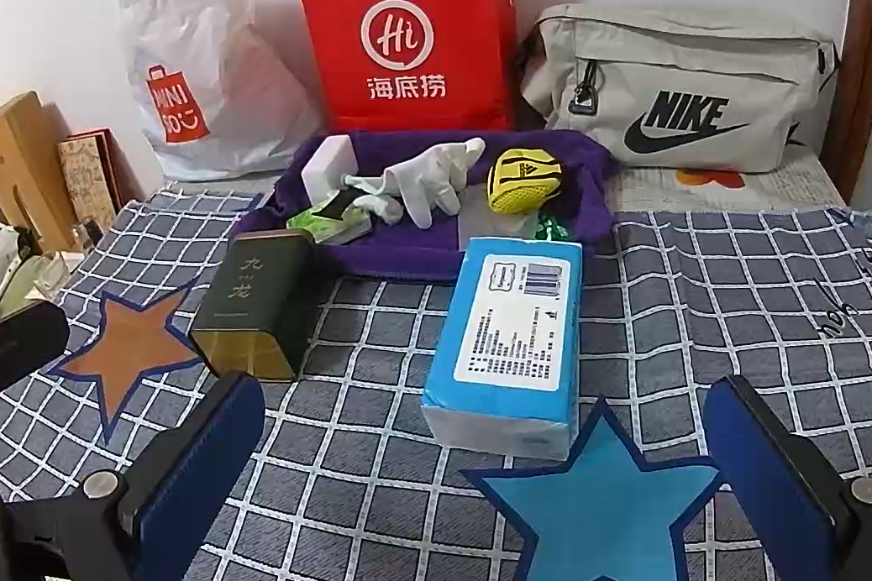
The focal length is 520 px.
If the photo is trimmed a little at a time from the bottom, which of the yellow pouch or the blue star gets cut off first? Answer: the blue star
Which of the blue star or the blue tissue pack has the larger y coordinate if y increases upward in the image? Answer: the blue tissue pack
